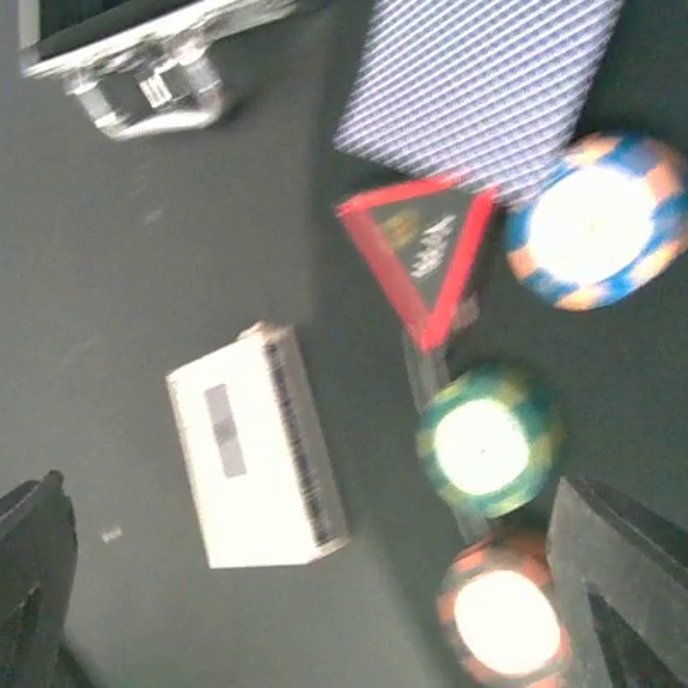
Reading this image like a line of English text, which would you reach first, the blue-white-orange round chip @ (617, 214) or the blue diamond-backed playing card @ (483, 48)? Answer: The blue diamond-backed playing card.
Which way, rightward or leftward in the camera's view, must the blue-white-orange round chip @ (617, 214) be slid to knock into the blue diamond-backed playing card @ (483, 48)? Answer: Leftward.
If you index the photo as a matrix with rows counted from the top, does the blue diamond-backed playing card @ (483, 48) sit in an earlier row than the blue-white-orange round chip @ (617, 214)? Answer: Yes.
